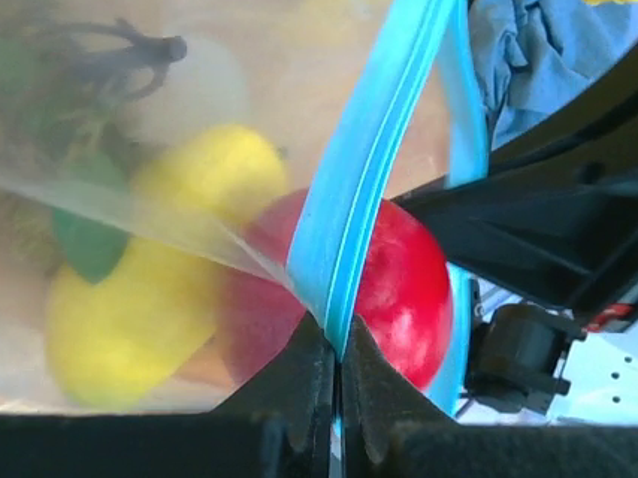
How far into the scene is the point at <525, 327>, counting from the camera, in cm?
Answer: 46.8 cm.
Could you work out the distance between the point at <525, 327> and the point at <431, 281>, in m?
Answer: 0.330 m.
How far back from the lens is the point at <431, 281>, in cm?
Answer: 17.2 cm.
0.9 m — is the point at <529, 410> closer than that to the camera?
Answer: Yes.
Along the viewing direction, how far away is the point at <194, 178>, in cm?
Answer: 21.7 cm.
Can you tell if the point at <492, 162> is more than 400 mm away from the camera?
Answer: No.
